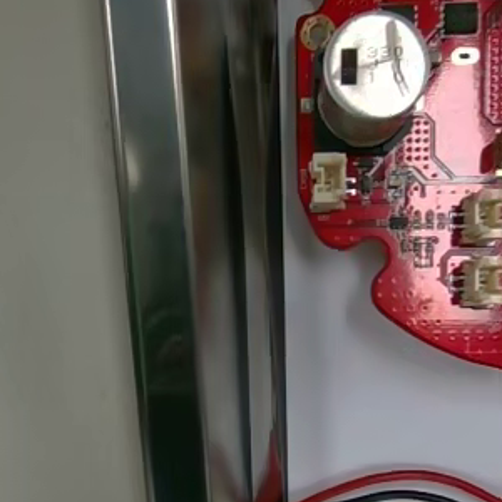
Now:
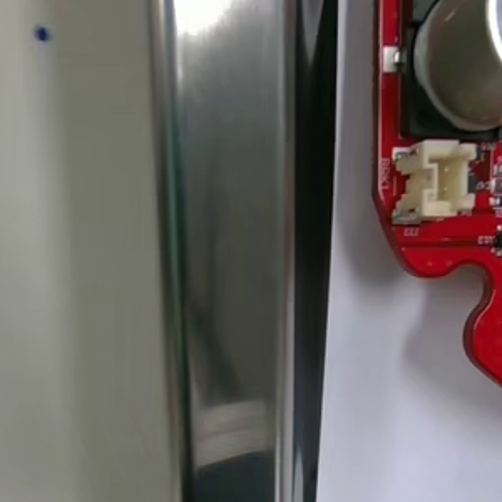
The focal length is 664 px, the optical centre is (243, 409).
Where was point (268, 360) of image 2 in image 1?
moved
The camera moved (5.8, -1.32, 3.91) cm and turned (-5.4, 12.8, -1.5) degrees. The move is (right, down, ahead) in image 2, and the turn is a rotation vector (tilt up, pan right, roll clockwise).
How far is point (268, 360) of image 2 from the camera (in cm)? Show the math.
Match in image 1: it moved, so can't triangulate
Depth ≈ 6.6 cm
